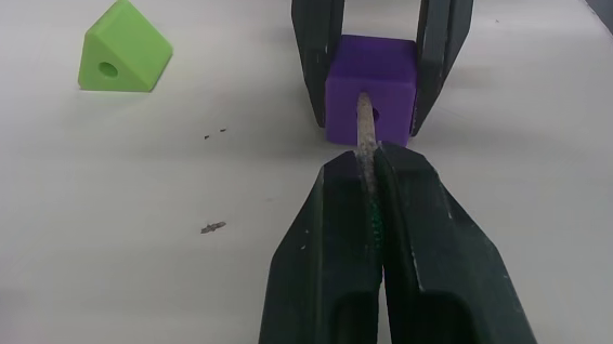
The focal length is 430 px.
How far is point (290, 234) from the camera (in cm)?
7.3
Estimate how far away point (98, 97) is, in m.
0.18
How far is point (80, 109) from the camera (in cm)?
17.1
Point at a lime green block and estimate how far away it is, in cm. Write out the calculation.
Pixel: (126, 48)
Edges: (91, 90), (152, 26)
Size in the image = √((152 - 91)² + (90 - 26)²) = 88 px
Real size ≈ 3.7 cm
Depth = focal length × real size / size in the image = 430 × 3.7 / 88 = 18.1 cm
